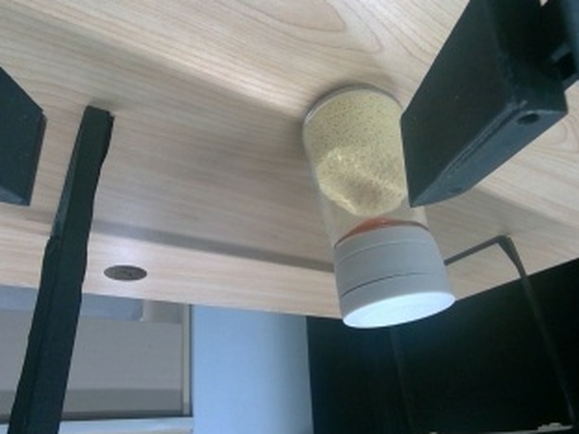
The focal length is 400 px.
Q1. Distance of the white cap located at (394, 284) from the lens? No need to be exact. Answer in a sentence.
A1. From where the picture was taken, the white cap located at (394, 284) is about 24 cm away.

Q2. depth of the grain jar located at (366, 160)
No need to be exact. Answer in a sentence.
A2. In this image, the depth of the grain jar located at (366, 160) is roughly 28 cm.

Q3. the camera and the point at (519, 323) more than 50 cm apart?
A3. yes

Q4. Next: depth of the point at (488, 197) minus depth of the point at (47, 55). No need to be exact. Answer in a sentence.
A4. Subtracting the depth of the point at (47, 55) from that of the point at (488, 197) gives 24 cm.

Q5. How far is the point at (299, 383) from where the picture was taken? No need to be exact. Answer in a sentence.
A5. The distance from the camera to the point at (299, 383) is 195 cm.

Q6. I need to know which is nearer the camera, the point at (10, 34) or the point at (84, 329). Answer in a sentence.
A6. In the comparison between the point at (10, 34) and the point at (84, 329), the closer to the camera is the point at (10, 34).

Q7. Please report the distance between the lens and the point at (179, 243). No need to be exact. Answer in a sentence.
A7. The estimated depth of the point at (179, 243) from the camera is 53 cm.

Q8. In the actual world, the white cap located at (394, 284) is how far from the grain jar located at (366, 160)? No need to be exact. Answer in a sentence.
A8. A string stretched from the white cap located at (394, 284) to the grain jar located at (366, 160) would measure 9 cm.

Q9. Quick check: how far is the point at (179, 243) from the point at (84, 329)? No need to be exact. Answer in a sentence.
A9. From the point at (179, 243) to the point at (84, 329) it is 129 cm.

